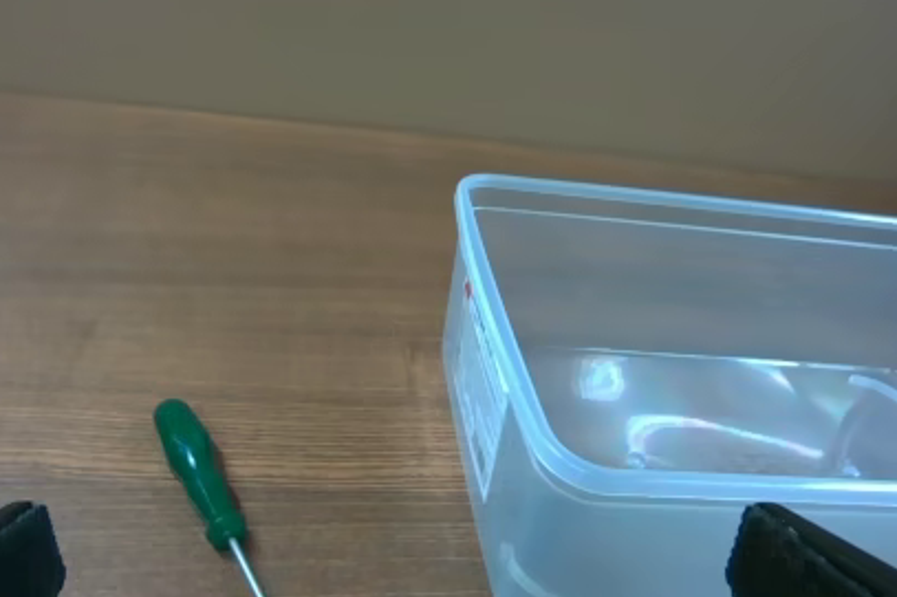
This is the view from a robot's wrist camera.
- Pick the container @ 719,353 as your reference: is the green screwdriver @ 190,450 to the left or to the right in the frame?
- left
- In the camera image, is the container @ 719,353 up or down from the green screwdriver @ 190,450?
- up
